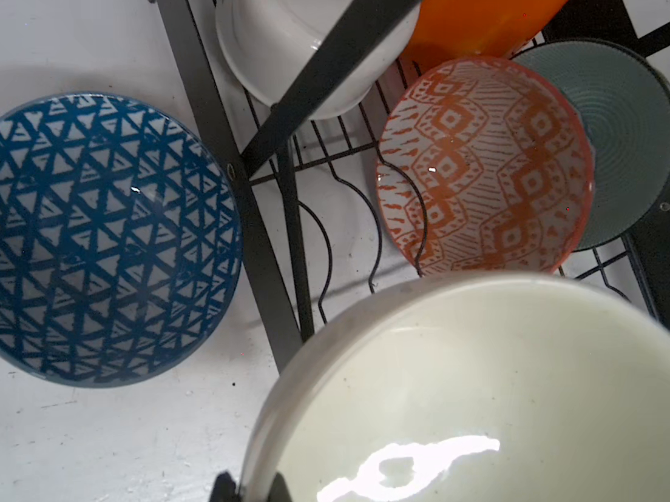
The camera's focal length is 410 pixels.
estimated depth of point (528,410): 0.13 m
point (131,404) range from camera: 0.21 m
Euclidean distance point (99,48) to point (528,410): 0.27 m
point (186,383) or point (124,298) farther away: point (186,383)
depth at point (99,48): 0.23 m
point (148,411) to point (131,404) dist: 0.01 m
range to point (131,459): 0.20 m
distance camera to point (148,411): 0.21 m
